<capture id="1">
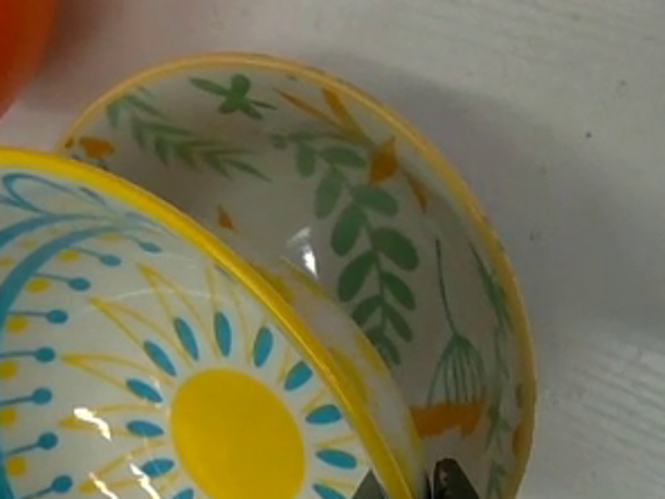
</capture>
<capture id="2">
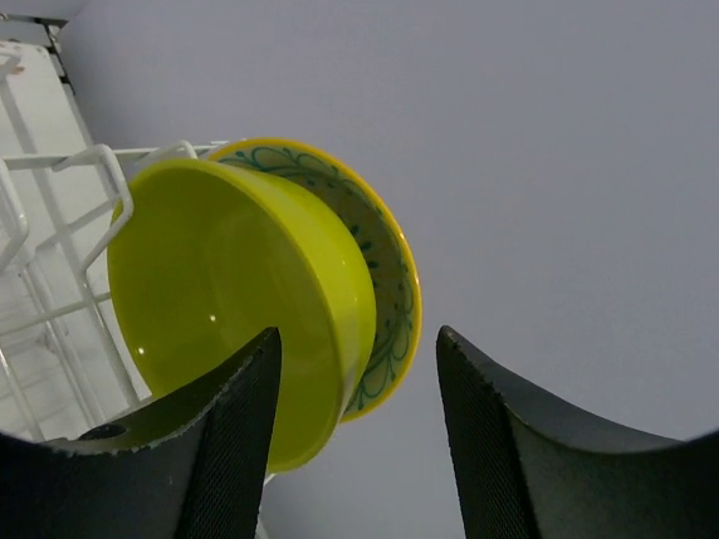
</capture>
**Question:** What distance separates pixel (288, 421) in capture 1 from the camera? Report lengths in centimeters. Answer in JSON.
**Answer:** {"result_cm": 17}

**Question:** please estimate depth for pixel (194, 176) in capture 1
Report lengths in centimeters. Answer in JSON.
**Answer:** {"result_cm": 19}

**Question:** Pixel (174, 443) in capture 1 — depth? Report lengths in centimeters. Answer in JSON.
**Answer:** {"result_cm": 18}

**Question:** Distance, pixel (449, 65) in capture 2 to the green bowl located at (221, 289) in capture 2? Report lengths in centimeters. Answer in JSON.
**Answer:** {"result_cm": 24}

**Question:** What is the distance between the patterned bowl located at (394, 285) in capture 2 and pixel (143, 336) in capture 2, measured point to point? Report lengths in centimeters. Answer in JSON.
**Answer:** {"result_cm": 11}

